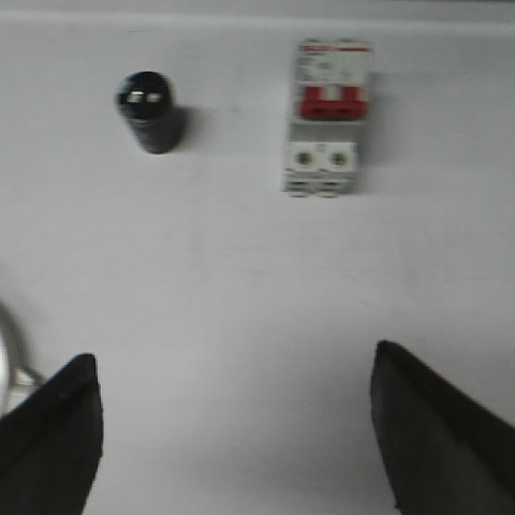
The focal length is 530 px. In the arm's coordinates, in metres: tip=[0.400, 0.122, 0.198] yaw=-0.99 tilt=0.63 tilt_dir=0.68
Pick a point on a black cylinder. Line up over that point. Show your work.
Black cylinder: pixel (147, 109)
Spot straight below the gripper: (266, 389)
Error right in the picture ≈ -0.057 m
Error up in the picture ≈ 0.144 m
Picture right, in the arm's axes = (cos(yaw), sin(yaw)) = (cos(-0.99), sin(-0.99)) = (0.549, -0.836)
Picture up, in the arm's axes = (-sin(yaw), cos(yaw)) = (0.836, 0.549)
Move = error right * picture right + error up * picture up = -0.057 * (0.549, -0.836) + 0.144 * (0.836, 0.549) = (0.089, 0.127) m
Goal = tip + move = (0.400, 0.122) + (0.089, 0.127) = (0.489, 0.249) m
Length of the move = sqrt(0.089^2 + 0.127^2) = 0.155 m
Lined up already (within 0.02 m)? 0.155 >= 0.02, so no
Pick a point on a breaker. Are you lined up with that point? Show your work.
Breaker: pixel (328, 99)
Spot straight below the gripper: (266, 389)
Error right in the picture ≈ 0.035 m
Error up in the picture ≈ 0.132 m
Picture right, in the arm's axes = (cos(yaw), sin(yaw)) = (cos(-0.99), sin(-0.99)) = (0.549, -0.836)
Picture up, in the arm's axes = (-sin(yaw), cos(yaw)) = (0.836, 0.549)
Move = error right * picture right + error up * picture up = 0.035 * (0.549, -0.836) + 0.132 * (0.836, 0.549) = (0.130, 0.043) m
Goal = tip + move = (0.400, 0.122) + (0.130, 0.043) = (0.530, 0.165) m
Length of the move = sqrt(0.130^2 + 0.043^2) = 0.137 m
Lined up (within 0.02 m)? 0.137 >= 0.02, so no
